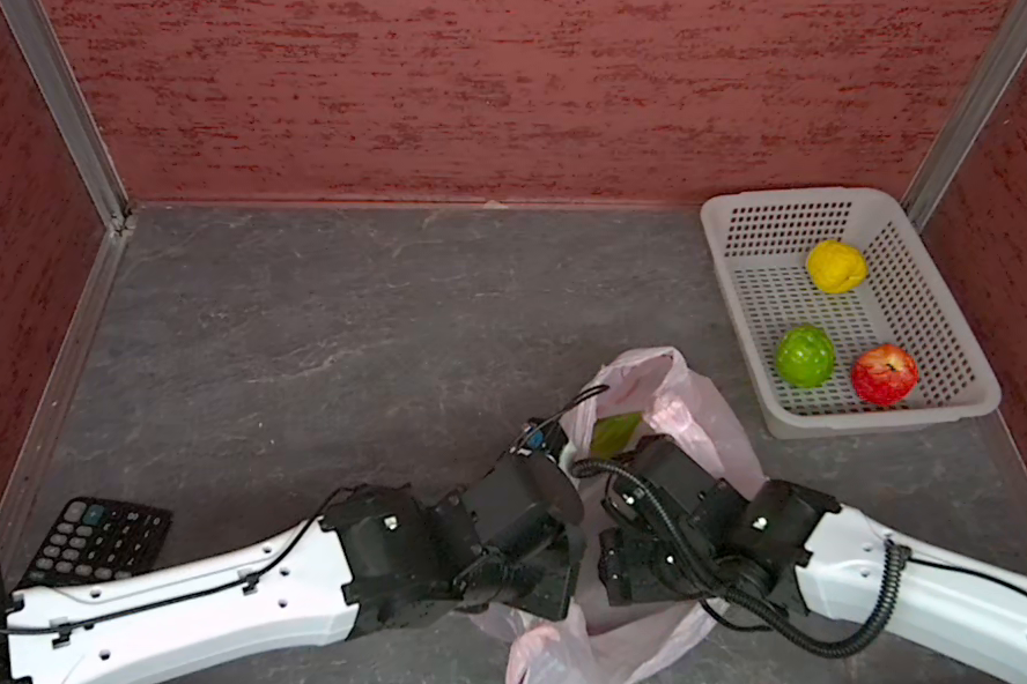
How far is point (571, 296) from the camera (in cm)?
114.1
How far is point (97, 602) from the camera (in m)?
0.445
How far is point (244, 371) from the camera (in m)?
1.058
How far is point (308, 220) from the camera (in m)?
1.231
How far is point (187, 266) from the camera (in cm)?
117.5
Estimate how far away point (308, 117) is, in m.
1.148
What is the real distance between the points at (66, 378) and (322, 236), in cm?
38.5
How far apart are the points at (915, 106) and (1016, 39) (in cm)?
14.2
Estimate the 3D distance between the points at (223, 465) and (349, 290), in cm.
28.9
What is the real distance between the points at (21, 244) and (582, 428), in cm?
73.8
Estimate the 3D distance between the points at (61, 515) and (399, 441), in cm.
37.5
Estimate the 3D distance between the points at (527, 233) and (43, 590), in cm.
85.9
